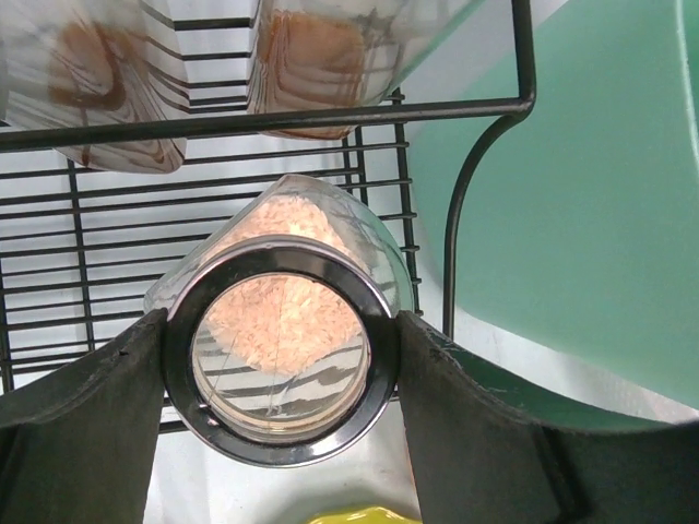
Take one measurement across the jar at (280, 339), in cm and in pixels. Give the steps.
Actual size ≈ 8.4 cm
Edges: (183, 420), (397, 244)
Size in pixels = √((397 − 183)² + (420 − 244)²) = 277 px
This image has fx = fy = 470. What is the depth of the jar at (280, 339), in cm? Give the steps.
Depth = focal length × actual size / size in pixels = 470 × 8.4 / 277 = 14.3 cm
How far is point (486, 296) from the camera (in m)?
0.302
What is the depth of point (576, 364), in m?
0.415
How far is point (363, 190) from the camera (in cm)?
38.1
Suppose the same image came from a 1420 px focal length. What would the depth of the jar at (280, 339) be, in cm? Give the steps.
Depth = focal length × actual size / size in pixels = 1420 × 8.4 / 277 = 43.1 cm
